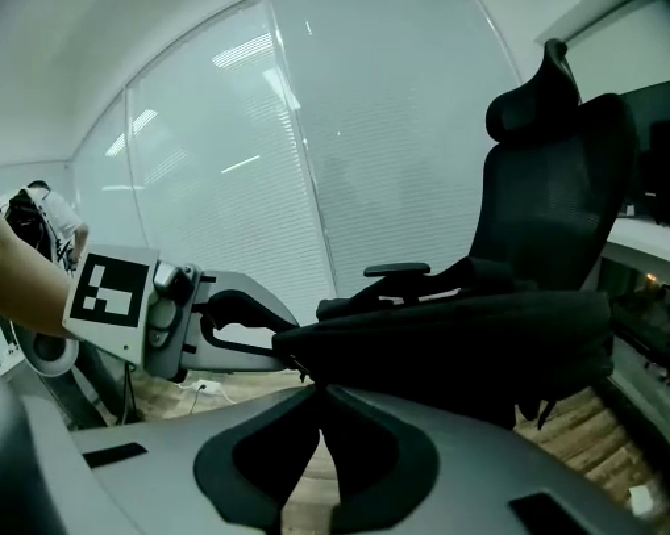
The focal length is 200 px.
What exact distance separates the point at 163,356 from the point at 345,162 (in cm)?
94.6

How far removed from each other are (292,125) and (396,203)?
61.0 centimetres

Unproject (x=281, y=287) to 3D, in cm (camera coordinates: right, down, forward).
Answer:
(-29.3, 10.6, 105.1)

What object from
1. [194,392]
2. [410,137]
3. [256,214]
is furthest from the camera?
[194,392]

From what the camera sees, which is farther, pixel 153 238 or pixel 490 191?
pixel 153 238

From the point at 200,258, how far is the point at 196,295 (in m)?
1.123

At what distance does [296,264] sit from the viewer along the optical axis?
1011 mm

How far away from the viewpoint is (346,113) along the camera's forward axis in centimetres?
80.3

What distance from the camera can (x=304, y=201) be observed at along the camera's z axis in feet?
3.035

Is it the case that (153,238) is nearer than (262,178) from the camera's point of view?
No

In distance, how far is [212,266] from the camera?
3.473ft

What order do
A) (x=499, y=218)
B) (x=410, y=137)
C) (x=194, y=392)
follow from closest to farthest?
(x=499, y=218), (x=410, y=137), (x=194, y=392)

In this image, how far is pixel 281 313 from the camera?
0.192 meters

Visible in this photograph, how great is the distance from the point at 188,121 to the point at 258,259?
93.1 cm

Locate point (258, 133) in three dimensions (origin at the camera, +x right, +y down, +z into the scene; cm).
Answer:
(-36.4, -67.1, 85.2)

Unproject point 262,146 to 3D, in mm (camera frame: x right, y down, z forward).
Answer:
(-345, -601, 869)

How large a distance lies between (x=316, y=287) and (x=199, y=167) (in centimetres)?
93.8

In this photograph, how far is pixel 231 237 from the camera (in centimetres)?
100.2

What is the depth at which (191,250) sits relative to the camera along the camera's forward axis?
3.429 ft

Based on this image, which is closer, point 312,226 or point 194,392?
point 312,226

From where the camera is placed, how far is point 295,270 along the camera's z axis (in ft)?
3.340

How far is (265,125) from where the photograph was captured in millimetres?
839

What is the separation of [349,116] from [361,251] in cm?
64.0
